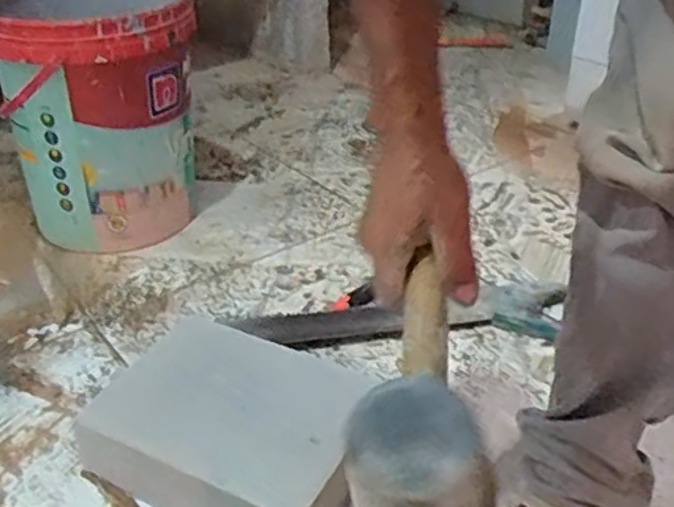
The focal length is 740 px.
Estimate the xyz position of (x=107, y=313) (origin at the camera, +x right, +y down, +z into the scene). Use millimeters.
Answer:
(-314, 82, 997)

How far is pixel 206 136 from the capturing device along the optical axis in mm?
1479

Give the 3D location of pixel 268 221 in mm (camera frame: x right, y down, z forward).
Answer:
(-114, -54, 1221)

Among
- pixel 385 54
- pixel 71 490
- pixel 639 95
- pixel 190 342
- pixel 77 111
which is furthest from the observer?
pixel 77 111

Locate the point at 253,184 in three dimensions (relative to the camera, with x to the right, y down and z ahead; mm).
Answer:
(-151, -126, 1334)

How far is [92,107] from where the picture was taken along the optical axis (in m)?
1.00

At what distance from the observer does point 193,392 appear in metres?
0.82

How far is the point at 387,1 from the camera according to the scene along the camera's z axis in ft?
1.51

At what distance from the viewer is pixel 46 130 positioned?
1009 mm

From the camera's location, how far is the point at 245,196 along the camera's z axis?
1.29 m

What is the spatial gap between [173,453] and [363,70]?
1.23 metres

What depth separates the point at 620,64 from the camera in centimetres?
57.3

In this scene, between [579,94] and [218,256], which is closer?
[218,256]

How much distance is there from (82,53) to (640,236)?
72.8cm

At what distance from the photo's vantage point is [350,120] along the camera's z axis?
1597 mm

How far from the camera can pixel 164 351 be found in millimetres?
848

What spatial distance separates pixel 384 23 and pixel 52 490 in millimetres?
579

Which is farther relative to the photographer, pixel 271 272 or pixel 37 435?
pixel 271 272

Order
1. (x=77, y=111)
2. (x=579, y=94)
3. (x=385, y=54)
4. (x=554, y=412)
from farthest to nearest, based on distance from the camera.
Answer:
(x=579, y=94)
(x=77, y=111)
(x=554, y=412)
(x=385, y=54)

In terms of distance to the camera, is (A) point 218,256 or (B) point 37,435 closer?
(B) point 37,435

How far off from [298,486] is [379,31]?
1.602 ft

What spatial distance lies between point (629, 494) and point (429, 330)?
0.30 metres

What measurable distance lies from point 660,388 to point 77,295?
76.1 centimetres
